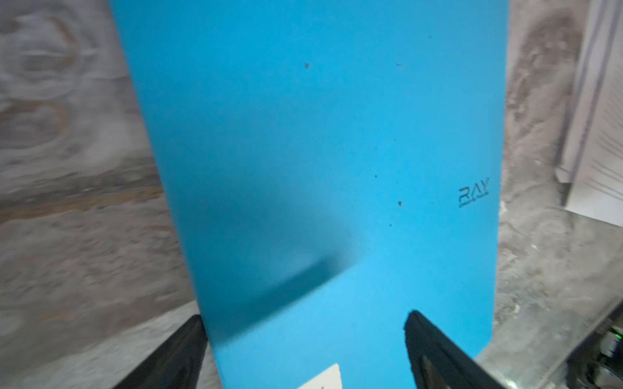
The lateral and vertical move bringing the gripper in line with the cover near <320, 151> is 1 centimeter right and 6 centimeters up.
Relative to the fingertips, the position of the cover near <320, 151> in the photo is higher.
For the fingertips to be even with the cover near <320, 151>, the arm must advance 4 centimeters.
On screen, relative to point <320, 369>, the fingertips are higher.
